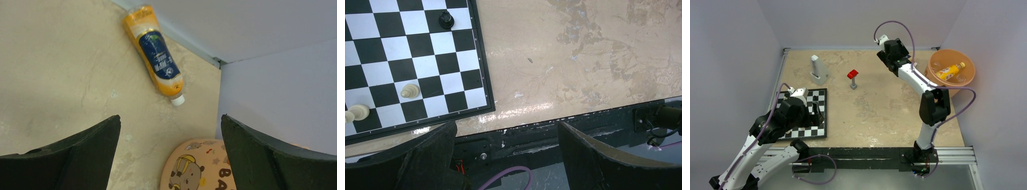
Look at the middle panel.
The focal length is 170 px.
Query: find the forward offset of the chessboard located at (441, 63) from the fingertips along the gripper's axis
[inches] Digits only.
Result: 6.2
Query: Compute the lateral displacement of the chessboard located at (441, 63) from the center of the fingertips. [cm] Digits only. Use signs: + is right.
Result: -12.1
